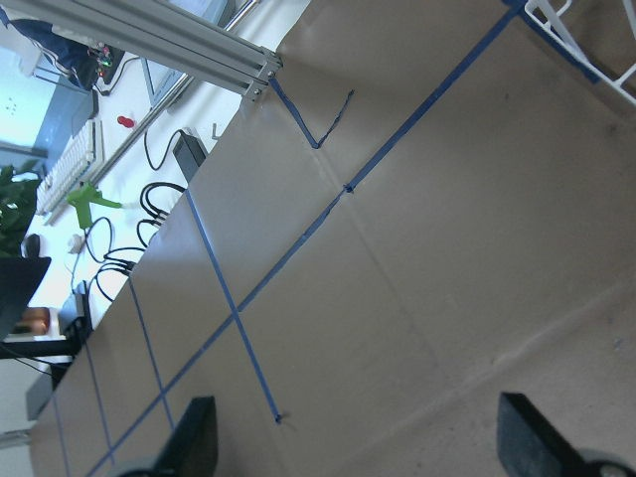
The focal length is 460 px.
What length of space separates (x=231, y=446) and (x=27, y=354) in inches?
28.95

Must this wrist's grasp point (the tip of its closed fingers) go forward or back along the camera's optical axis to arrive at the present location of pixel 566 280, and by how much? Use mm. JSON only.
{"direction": "forward", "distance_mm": 200}

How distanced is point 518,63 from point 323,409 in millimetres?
403

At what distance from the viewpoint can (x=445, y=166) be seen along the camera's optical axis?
438 millimetres

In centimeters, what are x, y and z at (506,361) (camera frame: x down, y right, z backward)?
(10.3, 15.6, -38.7)

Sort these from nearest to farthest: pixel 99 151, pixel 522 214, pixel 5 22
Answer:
pixel 522 214
pixel 99 151
pixel 5 22

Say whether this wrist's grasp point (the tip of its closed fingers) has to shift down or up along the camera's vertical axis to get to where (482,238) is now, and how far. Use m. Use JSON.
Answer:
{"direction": "up", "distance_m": 0.058}

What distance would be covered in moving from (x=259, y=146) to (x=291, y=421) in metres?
0.357

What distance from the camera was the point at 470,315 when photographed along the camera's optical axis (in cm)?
41.1

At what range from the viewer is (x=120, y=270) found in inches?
37.69

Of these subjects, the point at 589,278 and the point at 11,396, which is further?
the point at 11,396

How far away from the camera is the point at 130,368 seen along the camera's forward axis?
0.849m

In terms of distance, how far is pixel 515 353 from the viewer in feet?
1.256

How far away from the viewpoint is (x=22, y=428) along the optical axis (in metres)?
1.234

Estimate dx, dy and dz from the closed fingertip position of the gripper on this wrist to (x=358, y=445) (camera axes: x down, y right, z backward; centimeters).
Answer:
(16.0, 2.8, -32.5)

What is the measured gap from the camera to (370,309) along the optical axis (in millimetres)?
486

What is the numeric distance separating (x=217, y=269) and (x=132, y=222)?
0.451 metres

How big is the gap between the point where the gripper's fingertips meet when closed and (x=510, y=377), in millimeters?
274

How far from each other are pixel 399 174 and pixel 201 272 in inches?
14.67

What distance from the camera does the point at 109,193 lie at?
1.132 m

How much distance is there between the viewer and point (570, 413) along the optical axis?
352 mm

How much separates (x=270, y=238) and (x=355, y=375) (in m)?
0.209

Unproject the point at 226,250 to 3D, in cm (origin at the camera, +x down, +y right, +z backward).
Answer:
(1.8, -13.6, -66.7)

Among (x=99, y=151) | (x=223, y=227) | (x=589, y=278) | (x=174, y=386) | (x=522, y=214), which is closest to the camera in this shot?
(x=589, y=278)

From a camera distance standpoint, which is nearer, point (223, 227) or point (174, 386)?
point (223, 227)

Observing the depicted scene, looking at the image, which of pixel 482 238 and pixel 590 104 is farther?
pixel 482 238

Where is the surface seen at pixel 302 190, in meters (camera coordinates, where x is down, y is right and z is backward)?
(-0.059, -0.022, -0.569)
